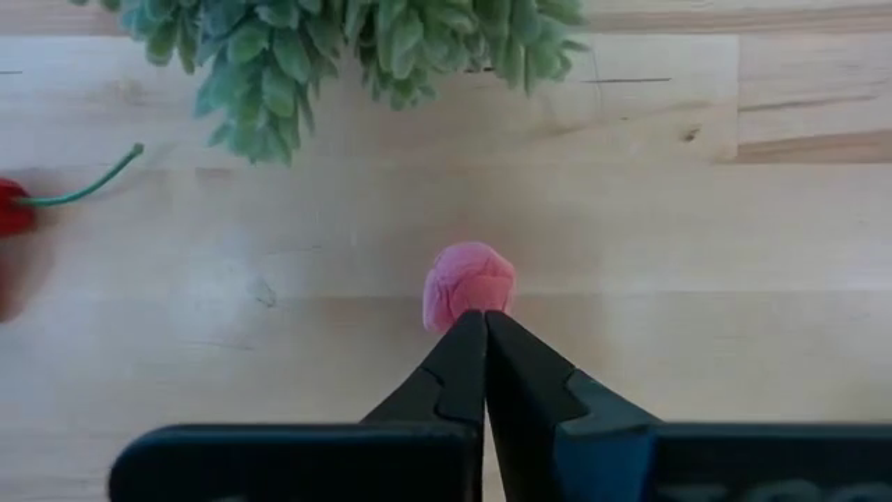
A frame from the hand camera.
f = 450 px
Question: Looking at this photo's reflection in a mirror, which side of the picture is the cherry @ (17, 209) on, right or left?
Answer: Right.

Question: When swapping the small pink fruit @ (468, 283) and the cherry @ (17, 209), which object travels toward the left of the frame: the cherry @ (17, 209) or the small pink fruit @ (468, 283)?
Answer: The small pink fruit.

